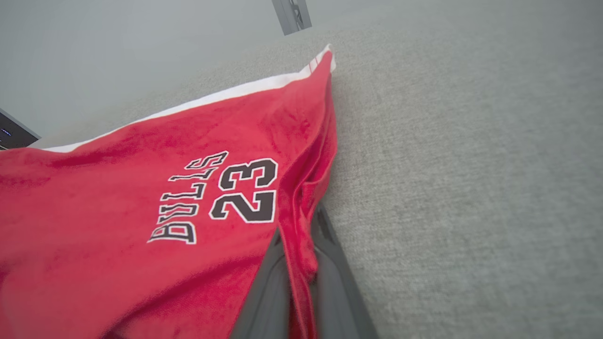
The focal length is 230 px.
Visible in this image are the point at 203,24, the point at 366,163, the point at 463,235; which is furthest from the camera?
the point at 203,24

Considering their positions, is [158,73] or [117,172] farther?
[158,73]

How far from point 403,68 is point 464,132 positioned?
0.207 feet

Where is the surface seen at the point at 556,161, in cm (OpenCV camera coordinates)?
(9.4, -1.0, 8.1)

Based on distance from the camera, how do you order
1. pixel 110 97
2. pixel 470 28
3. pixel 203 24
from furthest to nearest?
pixel 110 97, pixel 203 24, pixel 470 28

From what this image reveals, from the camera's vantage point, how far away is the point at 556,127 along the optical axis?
0.290ft

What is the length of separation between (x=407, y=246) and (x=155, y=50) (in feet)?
2.426

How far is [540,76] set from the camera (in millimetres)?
105

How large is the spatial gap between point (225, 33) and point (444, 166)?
0.626m

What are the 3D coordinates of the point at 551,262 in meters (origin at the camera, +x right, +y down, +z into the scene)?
(0.075, 0.022, 0.066)

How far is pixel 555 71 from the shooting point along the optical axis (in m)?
0.104

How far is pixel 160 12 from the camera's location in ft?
1.682

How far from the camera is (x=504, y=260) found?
0.232ft

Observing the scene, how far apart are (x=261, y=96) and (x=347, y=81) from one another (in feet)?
0.188

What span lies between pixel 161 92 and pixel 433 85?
0.274 m

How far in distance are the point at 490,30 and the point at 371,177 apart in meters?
0.132

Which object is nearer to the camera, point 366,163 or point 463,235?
point 463,235

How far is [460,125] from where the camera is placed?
103mm

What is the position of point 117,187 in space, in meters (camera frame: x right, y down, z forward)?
(-0.120, 0.000, 0.151)

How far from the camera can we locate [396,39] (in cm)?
16.3

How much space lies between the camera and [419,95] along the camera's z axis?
12.1 centimetres

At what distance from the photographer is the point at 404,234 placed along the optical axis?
0.085 metres

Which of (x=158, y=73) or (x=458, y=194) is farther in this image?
(x=158, y=73)
